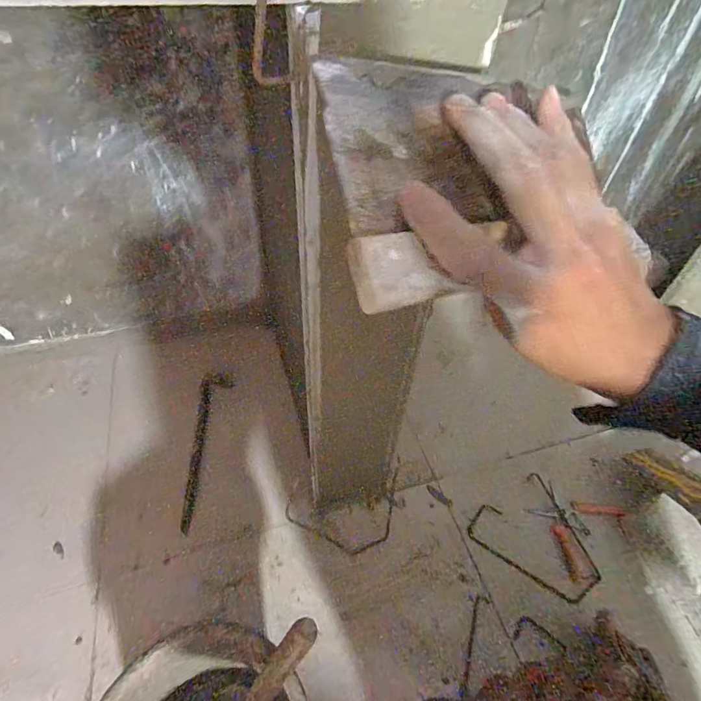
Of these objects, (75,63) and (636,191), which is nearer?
(75,63)

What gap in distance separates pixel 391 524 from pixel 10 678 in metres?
0.585

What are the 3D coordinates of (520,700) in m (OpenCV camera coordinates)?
(0.236, 0.486, 0.586)

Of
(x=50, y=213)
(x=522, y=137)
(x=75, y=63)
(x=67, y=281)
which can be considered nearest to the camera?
(x=522, y=137)

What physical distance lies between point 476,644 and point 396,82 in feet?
2.420

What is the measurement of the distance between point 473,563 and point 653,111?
1.026 meters

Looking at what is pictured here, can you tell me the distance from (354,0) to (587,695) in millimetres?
812

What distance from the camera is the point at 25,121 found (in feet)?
2.080

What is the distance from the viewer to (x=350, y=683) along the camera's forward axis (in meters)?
0.606

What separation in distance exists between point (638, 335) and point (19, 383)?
3.677ft

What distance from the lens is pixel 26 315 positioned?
86.0 cm

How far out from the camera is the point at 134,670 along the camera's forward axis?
482mm

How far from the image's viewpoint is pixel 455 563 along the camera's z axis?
0.711 metres

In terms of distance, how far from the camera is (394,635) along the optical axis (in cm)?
65.1

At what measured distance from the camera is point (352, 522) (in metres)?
0.738

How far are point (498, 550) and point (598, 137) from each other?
0.910 metres

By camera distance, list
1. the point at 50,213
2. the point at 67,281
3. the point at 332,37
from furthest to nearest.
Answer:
the point at 67,281 → the point at 50,213 → the point at 332,37

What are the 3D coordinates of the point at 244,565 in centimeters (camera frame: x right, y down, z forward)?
(-17.6, 35.7, 70.0)

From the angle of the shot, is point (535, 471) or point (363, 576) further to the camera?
point (535, 471)

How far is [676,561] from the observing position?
2.188 feet

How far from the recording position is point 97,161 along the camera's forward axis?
0.693m

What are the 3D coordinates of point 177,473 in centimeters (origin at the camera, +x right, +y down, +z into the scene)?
(-32.3, 23.0, 78.8)

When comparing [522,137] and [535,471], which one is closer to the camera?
[522,137]
